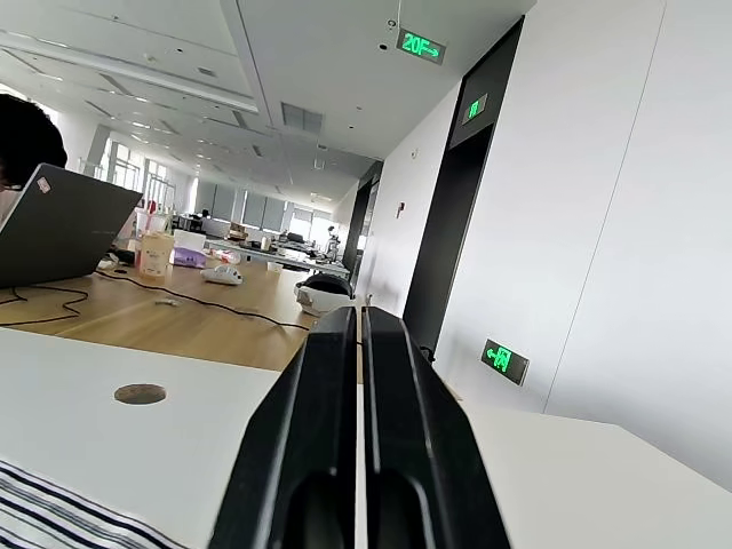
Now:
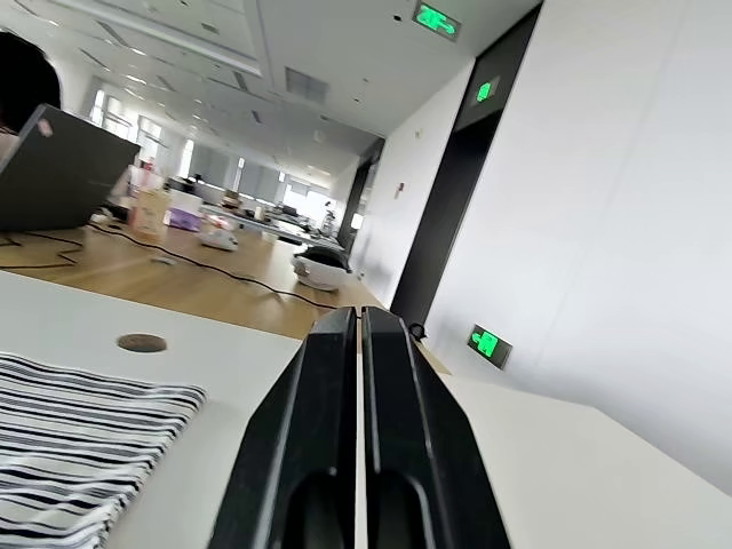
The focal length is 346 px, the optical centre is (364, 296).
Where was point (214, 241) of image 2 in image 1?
[219, 277]
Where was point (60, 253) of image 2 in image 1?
[64, 304]
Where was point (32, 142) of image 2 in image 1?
[30, 200]
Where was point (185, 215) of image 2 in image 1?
[191, 253]
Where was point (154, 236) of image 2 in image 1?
[159, 277]
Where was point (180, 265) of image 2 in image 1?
[184, 306]
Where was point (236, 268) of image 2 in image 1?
[240, 303]
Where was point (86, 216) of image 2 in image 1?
[93, 264]
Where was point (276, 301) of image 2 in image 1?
[279, 334]
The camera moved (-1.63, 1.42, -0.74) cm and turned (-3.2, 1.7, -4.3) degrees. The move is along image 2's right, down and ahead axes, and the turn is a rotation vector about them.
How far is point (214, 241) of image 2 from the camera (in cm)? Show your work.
Same point in image 1: (219, 277)
Lens distortion: small
Without the rotation = (219, 277) rotated by (3.2, -1.7, 4.3) degrees = (209, 246)
Disparity in x = 209 - 214 = -5 px, too small to triangulate
Depth ≈ 107.7 cm
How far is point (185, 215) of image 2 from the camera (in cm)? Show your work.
Same point in image 1: (191, 253)
Lens distortion: small
Without the rotation = (191, 253) rotated by (3.2, -1.7, 4.3) degrees = (181, 219)
Disparity in x = 181 - 185 = -4 px, too small to triangulate
Depth ≈ 117.6 cm
